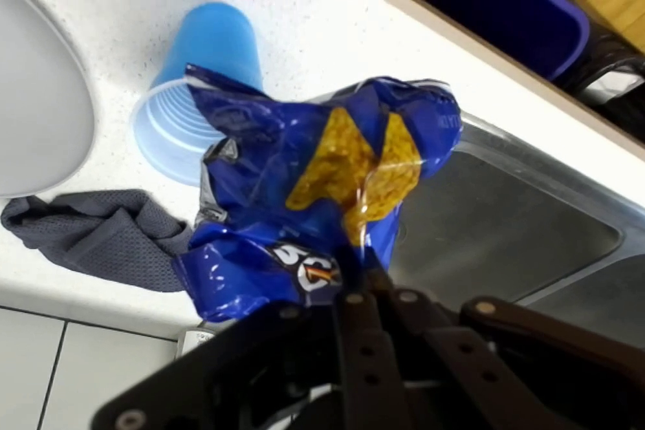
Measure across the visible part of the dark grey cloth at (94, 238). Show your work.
Actual size ≈ 9.7 cm
Endpoints: (86, 274), (106, 191)
Size in pixels = √((106 - 86)² + (274 - 191)²) = 85 px
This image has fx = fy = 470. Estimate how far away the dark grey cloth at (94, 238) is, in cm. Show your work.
Depth = focal length × actual size / size in pixels = 470 × 9.7 / 85 = 53.6 cm
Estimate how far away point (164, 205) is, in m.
0.52
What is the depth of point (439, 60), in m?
0.38
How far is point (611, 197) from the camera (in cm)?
51.1
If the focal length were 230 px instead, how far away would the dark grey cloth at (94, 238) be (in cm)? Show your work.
Depth = focal length × actual size / size in pixels = 230 × 9.7 / 85 = 26.2 cm
